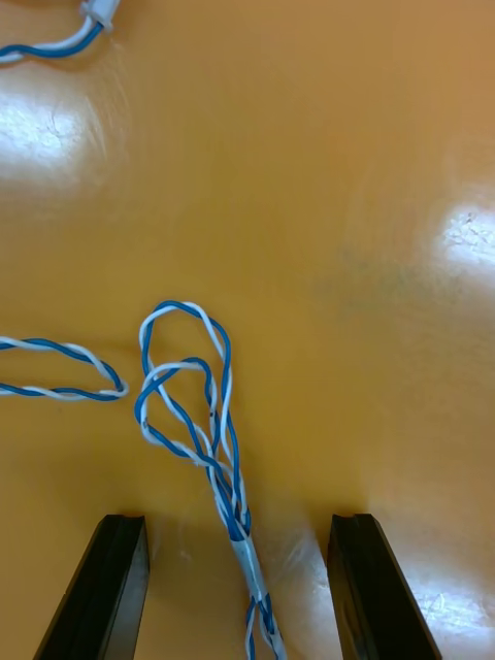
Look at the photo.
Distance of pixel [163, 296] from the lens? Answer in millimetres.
89 millimetres or so.
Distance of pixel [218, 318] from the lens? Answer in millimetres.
90 millimetres or so.
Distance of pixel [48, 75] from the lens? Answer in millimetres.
79 millimetres or so.
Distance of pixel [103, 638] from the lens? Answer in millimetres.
69 millimetres or so.
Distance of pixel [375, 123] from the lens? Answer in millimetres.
81 millimetres or so.
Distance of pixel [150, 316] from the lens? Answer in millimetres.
89 millimetres or so.
